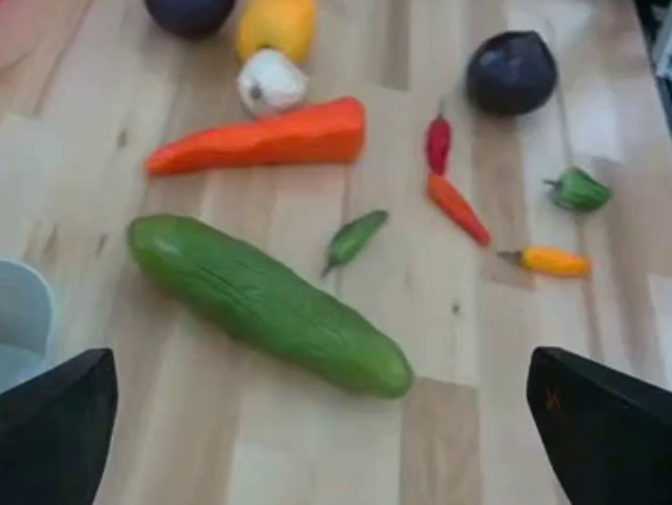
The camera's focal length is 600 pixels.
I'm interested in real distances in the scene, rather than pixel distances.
Measure the straight-line distance from pixel x=250, y=15 to pixel x=373, y=71.

about 10.8 centimeters

please estimate depth for pixel x=373, y=71

about 46.9 centimeters

Identify whichever of pixel x=507, y=409 and pixel x=112, y=492 lies farther from the camera.

pixel x=507, y=409

Compared with pixel x=231, y=6, is pixel x=362, y=420 farther from the camera? Answer yes or no.

no

